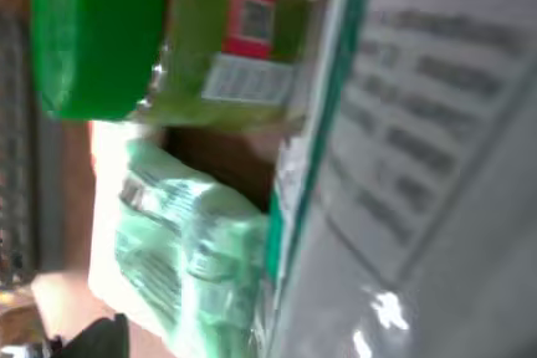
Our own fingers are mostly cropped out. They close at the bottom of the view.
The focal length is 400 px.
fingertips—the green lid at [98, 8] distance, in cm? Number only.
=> 8.5
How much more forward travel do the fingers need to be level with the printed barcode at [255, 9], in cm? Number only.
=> 5.6
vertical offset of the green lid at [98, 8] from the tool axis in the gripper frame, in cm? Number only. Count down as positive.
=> -7.2
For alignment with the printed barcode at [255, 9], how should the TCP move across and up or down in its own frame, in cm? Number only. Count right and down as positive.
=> 1.1, -7.1
